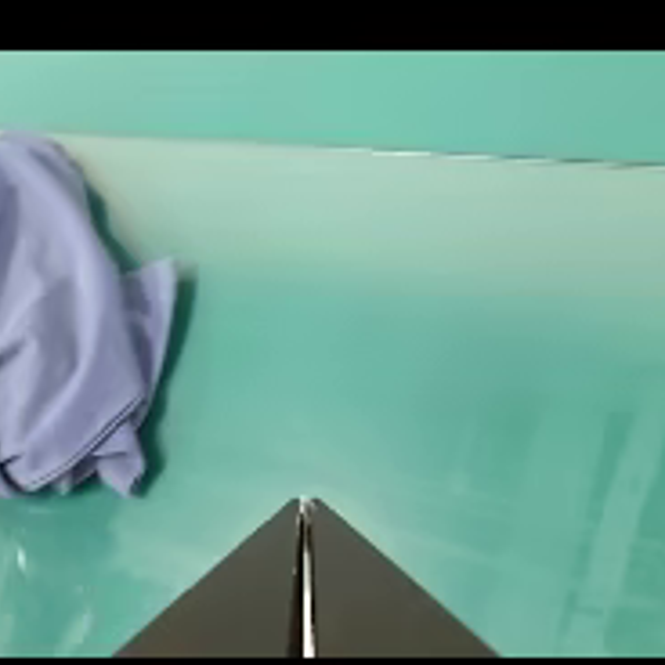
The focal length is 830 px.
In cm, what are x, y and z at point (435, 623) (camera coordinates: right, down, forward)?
(1.4, 4.0, 11.2)

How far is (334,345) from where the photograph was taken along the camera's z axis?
1.790ft

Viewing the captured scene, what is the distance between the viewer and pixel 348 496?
497 mm

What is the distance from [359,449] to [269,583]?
0.39 m

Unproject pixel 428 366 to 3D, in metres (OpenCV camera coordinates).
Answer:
(0.059, 0.022, 0.521)

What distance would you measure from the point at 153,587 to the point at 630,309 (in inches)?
13.13

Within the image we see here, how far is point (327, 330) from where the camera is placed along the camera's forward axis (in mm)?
552

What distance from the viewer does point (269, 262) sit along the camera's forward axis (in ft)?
1.93

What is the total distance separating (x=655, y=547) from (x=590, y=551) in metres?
0.03

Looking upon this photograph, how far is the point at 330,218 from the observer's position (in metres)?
0.59

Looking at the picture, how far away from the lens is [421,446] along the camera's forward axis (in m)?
0.50

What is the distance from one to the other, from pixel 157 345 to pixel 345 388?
0.13 meters

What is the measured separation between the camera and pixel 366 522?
48.7cm

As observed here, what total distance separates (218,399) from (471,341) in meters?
0.17

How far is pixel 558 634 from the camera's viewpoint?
1.425 ft

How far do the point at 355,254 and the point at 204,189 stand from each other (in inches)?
5.55

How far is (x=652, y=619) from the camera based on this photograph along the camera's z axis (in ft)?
1.40

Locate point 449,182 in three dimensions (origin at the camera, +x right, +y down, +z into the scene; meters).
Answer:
(0.078, -0.100, 0.575)
